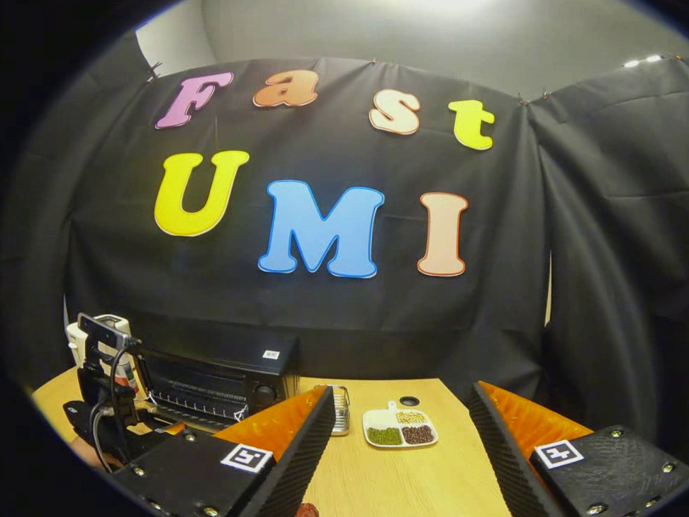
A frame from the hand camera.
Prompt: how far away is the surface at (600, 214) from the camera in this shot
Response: 50.2 centimetres

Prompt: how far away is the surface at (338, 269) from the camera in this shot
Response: 74.2 centimetres

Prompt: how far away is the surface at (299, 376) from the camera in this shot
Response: 67.1 centimetres

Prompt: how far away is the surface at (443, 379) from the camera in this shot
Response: 71.7 centimetres

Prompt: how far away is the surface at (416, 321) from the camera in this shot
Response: 73.4 centimetres

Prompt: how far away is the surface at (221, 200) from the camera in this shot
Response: 76.0 centimetres

